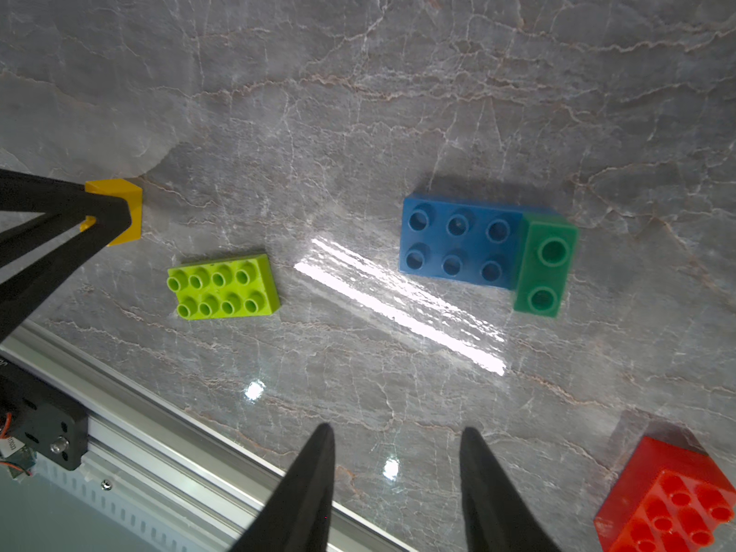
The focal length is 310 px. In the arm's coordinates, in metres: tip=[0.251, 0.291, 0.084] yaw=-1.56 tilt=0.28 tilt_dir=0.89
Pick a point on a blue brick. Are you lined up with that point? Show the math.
Blue brick: pixel (458, 245)
Spot straight below the gripper: (427, 327)
Error right in the image ≈ 0.014 m
Error up in the image ≈ 0.047 m
Image right, in the arm's axes = (cos(yaw), sin(yaw)) = (cos(-1.56), sin(-1.56)) = (0.011, -1.000)
Image up, in the arm's axes = (-sin(yaw), cos(yaw)) = (1.000, 0.011)
Move = error right * image right + error up * image up = 0.014 * (0.011, -1.000) + 0.047 * (1.000, 0.011) = (0.047, -0.013) m
New position = tip + move = (0.251, 0.291) + (0.047, -0.013) = (0.298, 0.278) m
Distance to move = sqrt(0.047^2 + (-0.013)^2) = 0.049 m
Lined up (within 0.02 m)? 0.049 >= 0.02, so no
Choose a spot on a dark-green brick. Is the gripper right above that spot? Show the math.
Dark-green brick: pixel (545, 266)
Spot straight below the gripper: (427, 327)
Error right in the image ≈ 0.044 m
Error up in the image ≈ 0.046 m
Image right, in the arm's axes = (cos(yaw), sin(yaw)) = (cos(-1.56), sin(-1.56)) = (0.011, -1.000)
Image up, in the arm's axes = (-sin(yaw), cos(yaw)) = (1.000, 0.011)
Move = error right * image right + error up * image up = 0.044 * (0.011, -1.000) + 0.046 * (1.000, 0.011) = (0.046, -0.043) m
New position = tip + move = (0.251, 0.291) + (0.046, -0.043) = (0.297, 0.248) m
Distance to move = sqrt(0.046^2 + (-0.043)^2) = 0.063 m
Lined up (within 0.02 m)? 0.063 >= 0.02, so no
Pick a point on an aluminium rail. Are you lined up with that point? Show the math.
Aluminium rail: pixel (136, 429)
Spot straight below the gripper: (427, 327)
Error right in the image ≈ -0.231 m
Error up in the image ≈ -0.113 m
Image right, in the arm's axes = (cos(yaw), sin(yaw)) = (cos(-1.56), sin(-1.56)) = (0.011, -1.000)
Image up, in the arm's axes = (-sin(yaw), cos(yaw)) = (1.000, 0.011)
Move = error right * image right + error up * image up = -0.231 * (0.011, -1.000) + (-0.113) * (1.000, 0.011) = (-0.116, 0.230) m
New position = tip + move = (0.251, 0.291) + (-0.116, 0.230) = (0.135, 0.521) m
Distance to move = sqrt((-0.116)^2 + 0.230^2) = 0.258 m
Lined up (within 0.02 m)? 0.258 >= 0.02, so no
